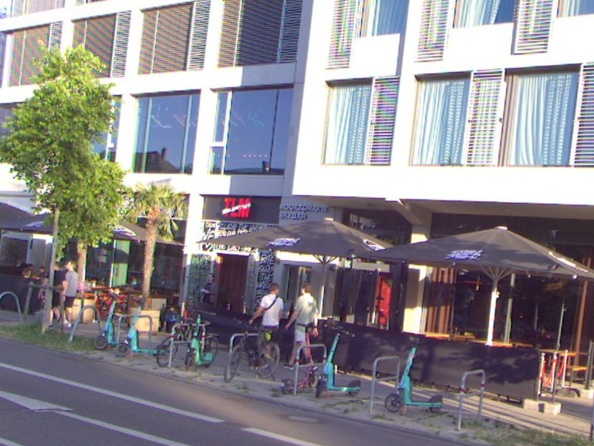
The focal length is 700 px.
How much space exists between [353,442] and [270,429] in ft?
3.47

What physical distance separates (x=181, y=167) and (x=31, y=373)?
54.4 ft

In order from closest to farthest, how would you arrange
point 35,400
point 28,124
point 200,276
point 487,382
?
point 35,400 → point 487,382 → point 28,124 → point 200,276

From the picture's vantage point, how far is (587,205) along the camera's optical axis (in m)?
16.2

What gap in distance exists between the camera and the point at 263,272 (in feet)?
80.2

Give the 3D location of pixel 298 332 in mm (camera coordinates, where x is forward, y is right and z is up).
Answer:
(15856, 35, -2385)

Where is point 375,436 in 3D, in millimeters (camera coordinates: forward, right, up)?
(9446, 1094, -2827)

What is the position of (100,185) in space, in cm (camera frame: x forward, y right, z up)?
(1787, -474, 83)

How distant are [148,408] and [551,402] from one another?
846cm

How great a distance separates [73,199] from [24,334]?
10.6 ft

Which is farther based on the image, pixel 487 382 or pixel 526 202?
pixel 526 202

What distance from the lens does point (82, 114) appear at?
53.5 feet

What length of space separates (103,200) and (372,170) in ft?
23.4

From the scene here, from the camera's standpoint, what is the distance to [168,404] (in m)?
9.95

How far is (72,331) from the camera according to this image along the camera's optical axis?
18.8 meters

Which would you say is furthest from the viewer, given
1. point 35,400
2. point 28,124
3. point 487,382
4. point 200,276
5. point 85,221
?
point 200,276

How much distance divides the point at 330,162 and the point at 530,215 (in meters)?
6.18

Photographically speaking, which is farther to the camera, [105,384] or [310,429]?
[105,384]

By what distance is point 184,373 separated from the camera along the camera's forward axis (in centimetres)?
1354

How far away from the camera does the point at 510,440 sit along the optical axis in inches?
385

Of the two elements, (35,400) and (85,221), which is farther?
(85,221)

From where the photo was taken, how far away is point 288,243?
1763 cm

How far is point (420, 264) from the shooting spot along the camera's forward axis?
18512 mm
